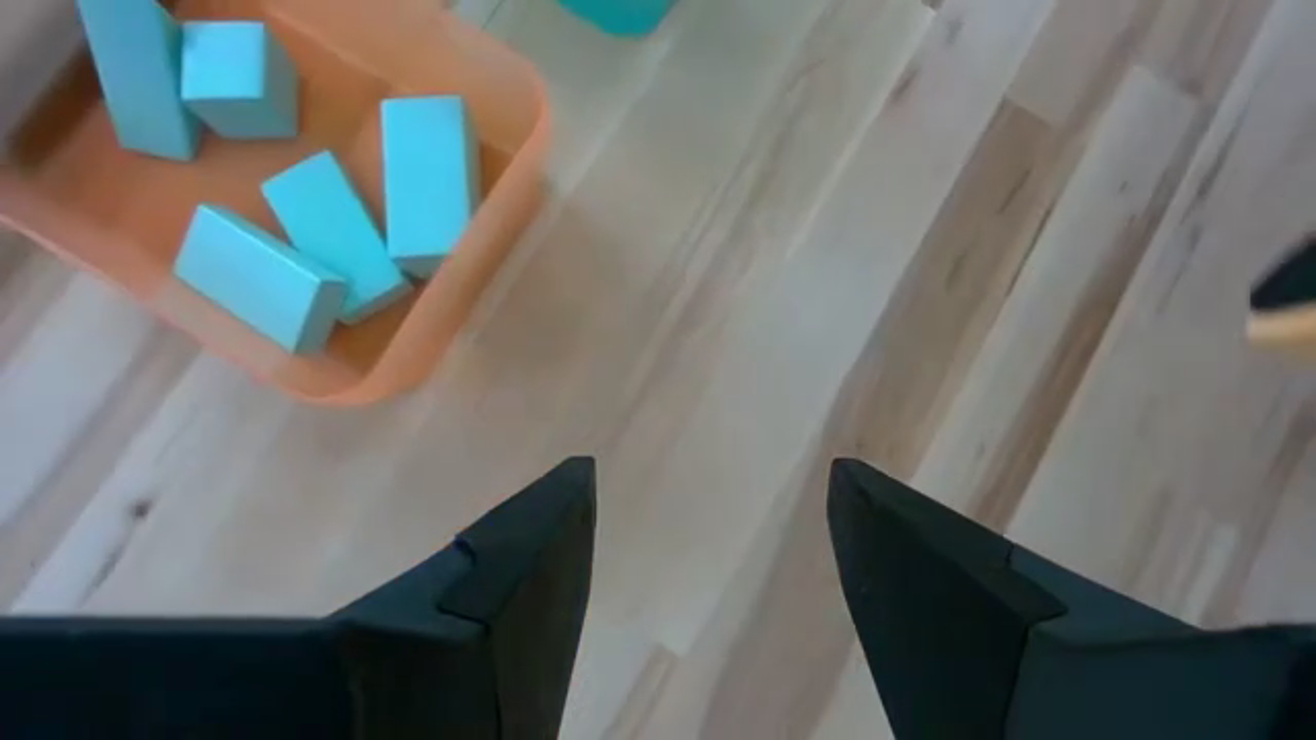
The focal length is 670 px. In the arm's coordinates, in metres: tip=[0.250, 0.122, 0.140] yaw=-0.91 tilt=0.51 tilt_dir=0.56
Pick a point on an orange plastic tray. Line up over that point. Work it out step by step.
Orange plastic tray: pixel (103, 202)
Spot straight below the gripper: (669, 486)
Offset right in the image ≈ -0.223 m
Offset up in the image ≈ 0.110 m
Image right, in the arm's axes = (cos(yaw), sin(yaw)) = (cos(-0.91), sin(-0.91)) = (0.614, -0.790)
Image up, in the arm's axes = (-sin(yaw), cos(yaw)) = (0.790, 0.614)
Move = offset right × image right + offset up × image up = -0.223 × (0.614, -0.790) + 0.110 × (0.790, 0.614) = (-0.050, 0.244) m
New position = tip + move = (0.250, 0.122) + (-0.050, 0.244) = (0.200, 0.366) m
Length of the move = √((-0.050)² + 0.244²) = 0.249 m
Lined up before moving (within 0.02 m)? 0.249 ≥ 0.02, so no
